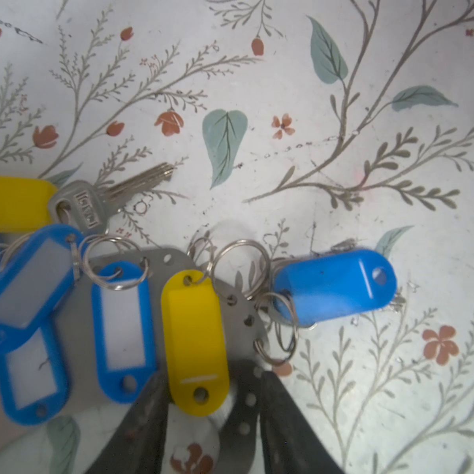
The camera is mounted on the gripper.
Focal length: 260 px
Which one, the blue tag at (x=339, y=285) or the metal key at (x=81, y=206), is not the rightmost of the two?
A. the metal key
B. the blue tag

A

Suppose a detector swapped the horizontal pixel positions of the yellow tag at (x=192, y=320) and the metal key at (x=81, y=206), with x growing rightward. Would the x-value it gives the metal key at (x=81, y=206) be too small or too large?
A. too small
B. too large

B

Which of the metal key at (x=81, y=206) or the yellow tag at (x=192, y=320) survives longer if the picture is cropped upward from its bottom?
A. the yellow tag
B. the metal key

B

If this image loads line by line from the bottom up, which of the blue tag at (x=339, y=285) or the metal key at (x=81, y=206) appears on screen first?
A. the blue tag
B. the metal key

A

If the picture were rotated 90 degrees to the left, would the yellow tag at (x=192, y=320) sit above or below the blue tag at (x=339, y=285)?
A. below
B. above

A

